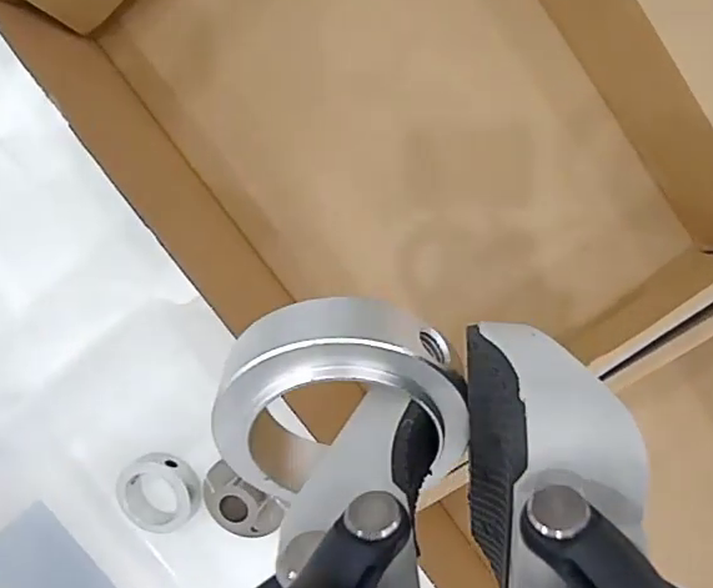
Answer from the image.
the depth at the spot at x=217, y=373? 38.7 centimeters
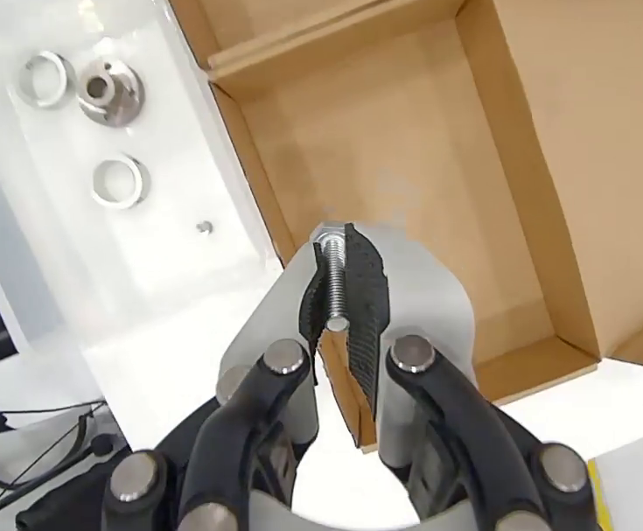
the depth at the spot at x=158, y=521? 6.9 centimeters
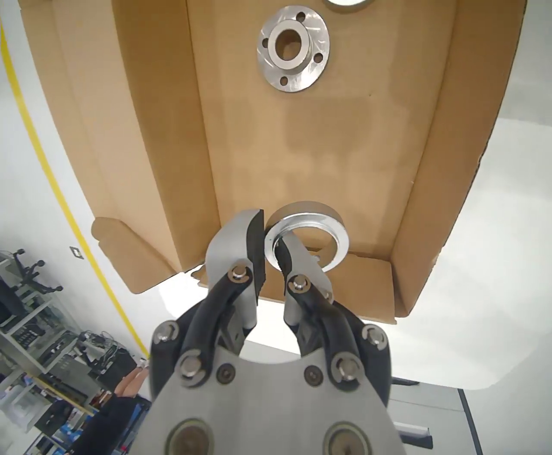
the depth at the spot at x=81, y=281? 192.8 centimeters
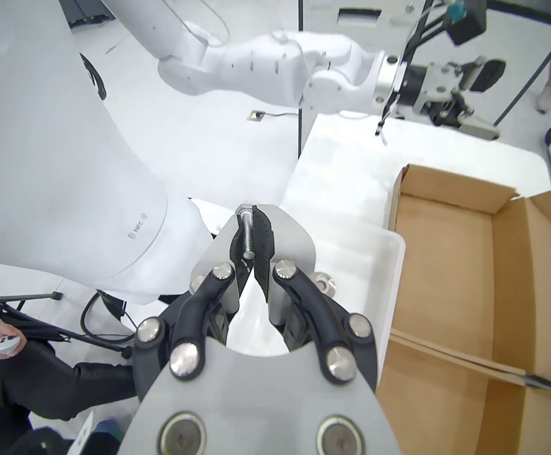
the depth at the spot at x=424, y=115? 28.5 centimeters
